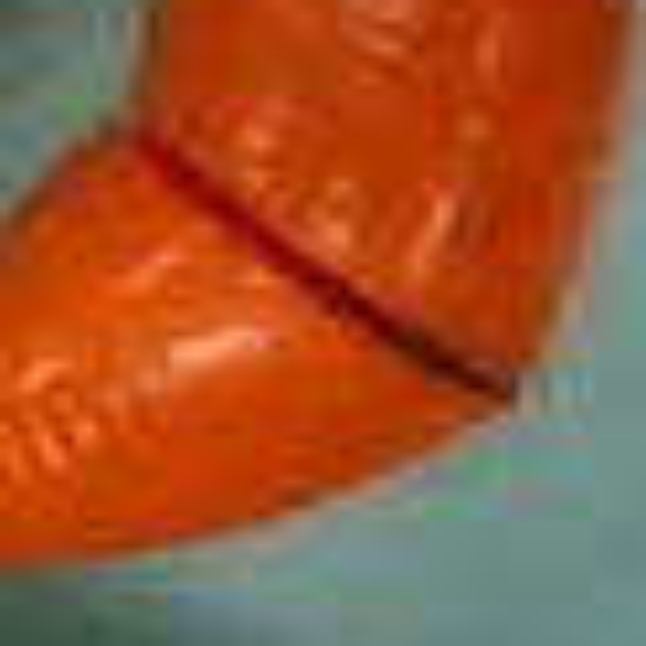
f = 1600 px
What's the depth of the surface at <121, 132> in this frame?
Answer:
The camera is 114mm from the surface at <121, 132>.
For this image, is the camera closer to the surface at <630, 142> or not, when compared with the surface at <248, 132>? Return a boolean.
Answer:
false
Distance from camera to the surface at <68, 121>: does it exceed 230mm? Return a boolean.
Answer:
false
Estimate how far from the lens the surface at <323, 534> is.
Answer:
I'd say 146mm.
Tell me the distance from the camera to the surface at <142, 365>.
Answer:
About 110mm.
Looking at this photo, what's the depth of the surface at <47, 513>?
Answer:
116mm.
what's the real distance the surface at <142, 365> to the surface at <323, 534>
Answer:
Somewhere around 41mm.
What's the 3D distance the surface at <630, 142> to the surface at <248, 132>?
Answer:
It comes to 44mm.
